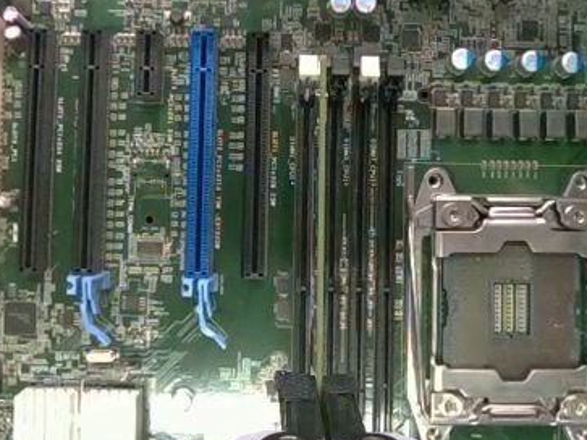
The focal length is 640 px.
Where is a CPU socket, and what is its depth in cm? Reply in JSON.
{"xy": [511, 314], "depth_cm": 23.7}
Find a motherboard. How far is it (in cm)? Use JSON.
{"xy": [414, 160], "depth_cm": 24.2}
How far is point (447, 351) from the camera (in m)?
0.235
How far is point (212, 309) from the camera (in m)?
0.235
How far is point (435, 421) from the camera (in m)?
0.233
